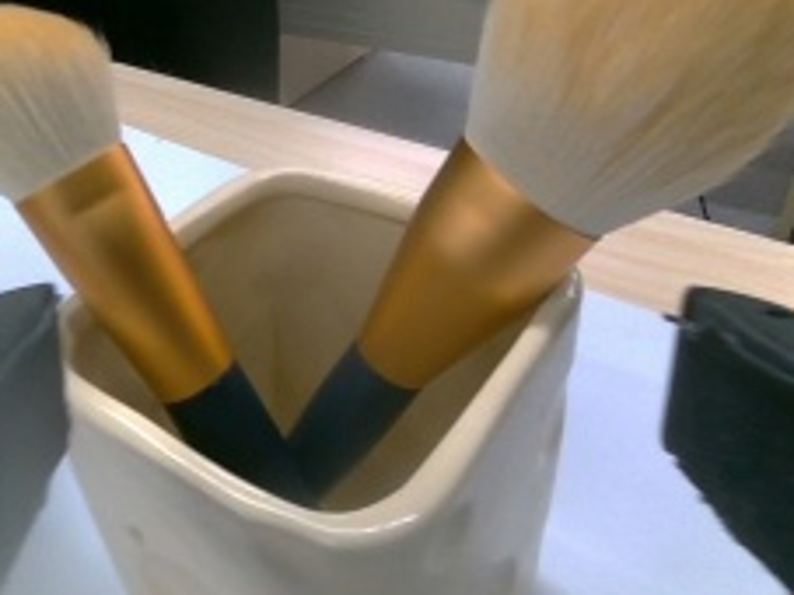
Query: Please tell me the depth of the gold ferrule near (92, 215) as seen from the camera.
Result: 131 mm
Query: The gold ferrule near (92, 215) width?
Result: 19 mm
Query: What's the distance to the brush near (669, 5) from the camera position?
Result: 97 mm
Query: What's your best estimate of how long the gold ferrule near (92, 215) is?
Result: 46 mm
